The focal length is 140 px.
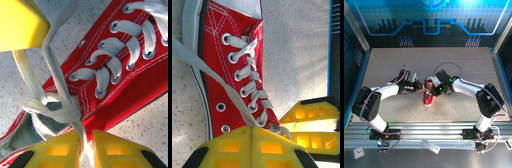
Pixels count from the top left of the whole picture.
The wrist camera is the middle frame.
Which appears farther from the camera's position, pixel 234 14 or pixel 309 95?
pixel 309 95

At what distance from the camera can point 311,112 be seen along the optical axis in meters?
0.147

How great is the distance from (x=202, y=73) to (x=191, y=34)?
31mm

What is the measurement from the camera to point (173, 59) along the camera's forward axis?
0.116 metres

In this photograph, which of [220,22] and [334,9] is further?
[334,9]

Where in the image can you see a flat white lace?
(190, 57)

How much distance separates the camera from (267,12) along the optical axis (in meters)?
0.220

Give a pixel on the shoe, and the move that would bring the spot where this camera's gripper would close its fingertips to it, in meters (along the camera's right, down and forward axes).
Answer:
[221, 75], offset (-0.025, -0.041, 0.018)

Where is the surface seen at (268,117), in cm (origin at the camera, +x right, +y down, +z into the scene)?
(1.1, 3.1, 12.7)

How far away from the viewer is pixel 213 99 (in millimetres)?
114

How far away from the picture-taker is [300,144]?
136mm

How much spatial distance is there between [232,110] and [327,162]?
0.301 ft

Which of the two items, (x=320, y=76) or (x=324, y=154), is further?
(x=320, y=76)

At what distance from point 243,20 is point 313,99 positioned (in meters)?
0.110

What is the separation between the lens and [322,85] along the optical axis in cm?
54.0

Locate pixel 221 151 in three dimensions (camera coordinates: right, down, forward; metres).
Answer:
(-0.017, 0.033, 0.066)

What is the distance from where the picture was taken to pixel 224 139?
70mm

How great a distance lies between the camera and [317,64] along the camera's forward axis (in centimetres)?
46.7

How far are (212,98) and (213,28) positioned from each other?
0.184 feet
